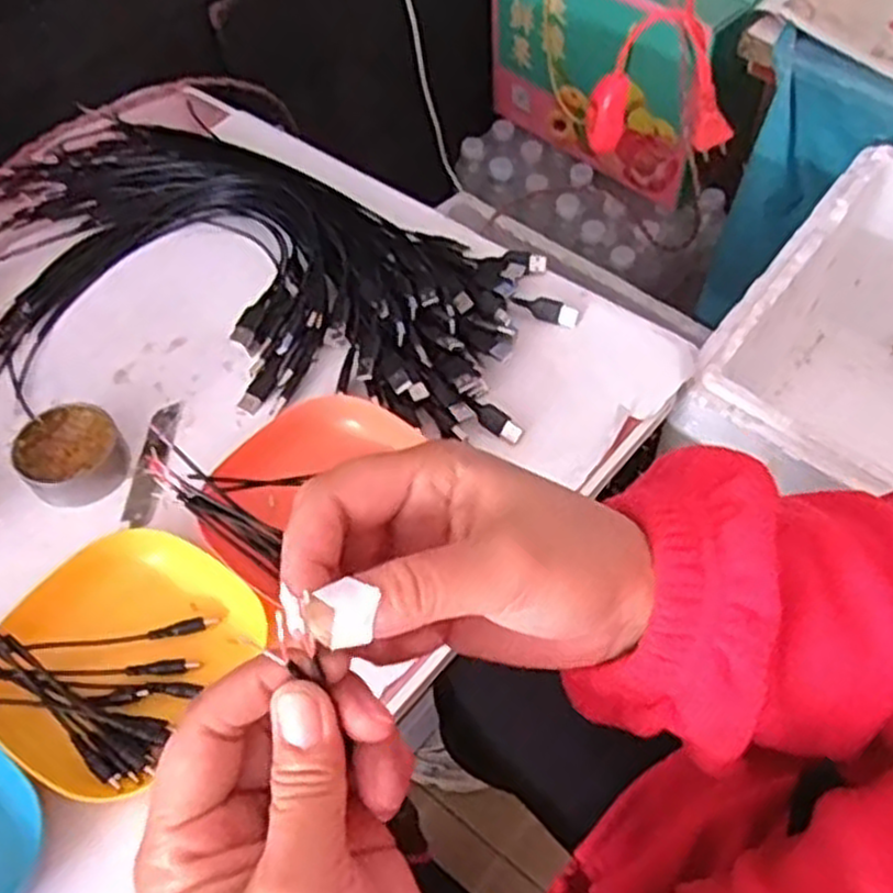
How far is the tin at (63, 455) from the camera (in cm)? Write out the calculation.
Edges: (10, 455), (130, 455)
True size ≈ 7.7 cm
Size in the image = 130 - 10 = 120 px
Focal length ≈ 850 px
Depth = focal length * true size / size in the image = 850 * 7.7 / 120 = 54.5 cm
